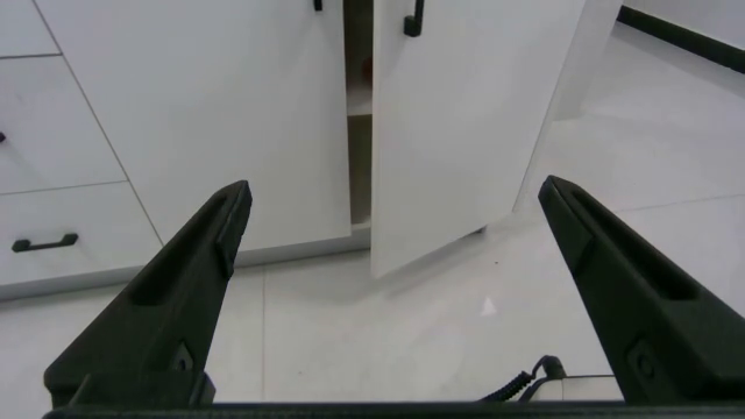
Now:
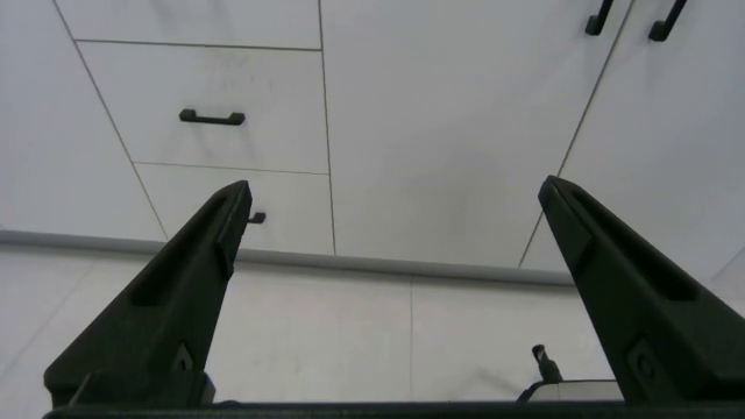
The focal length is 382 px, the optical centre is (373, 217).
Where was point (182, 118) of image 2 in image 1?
out of view
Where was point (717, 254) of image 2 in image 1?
[512, 196]
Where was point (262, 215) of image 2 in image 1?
[73, 236]
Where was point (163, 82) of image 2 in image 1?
out of view
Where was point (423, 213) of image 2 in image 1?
hidden
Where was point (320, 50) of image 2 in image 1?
[60, 54]
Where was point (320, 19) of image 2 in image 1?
[45, 21]
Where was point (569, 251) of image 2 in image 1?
on the gripper
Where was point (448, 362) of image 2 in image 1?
[296, 343]
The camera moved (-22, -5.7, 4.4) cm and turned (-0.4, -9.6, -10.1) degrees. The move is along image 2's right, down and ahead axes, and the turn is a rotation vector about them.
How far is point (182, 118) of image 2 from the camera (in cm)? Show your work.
In image 1: out of view, so can't triangulate
Estimated depth ≈ 61.2 cm
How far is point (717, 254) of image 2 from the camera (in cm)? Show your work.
In image 1: (512, 196)
Lens distortion: small
Without the rotation = (512, 196) rotated by (0.4, 9.6, 10.1) degrees = (592, 224)
Parallax in x = 592 − 717 = -125 px
Pixels from centre = 592 − 373 = 219 px
Depth = (focal length × move right − pixels from centre × move ahead) / parallax = (382 × (-22) − 219 × 4.4) / (-125) = (-8404 − 963.6) / (-125) = -9367.6 / (-125) = 74.9 cm
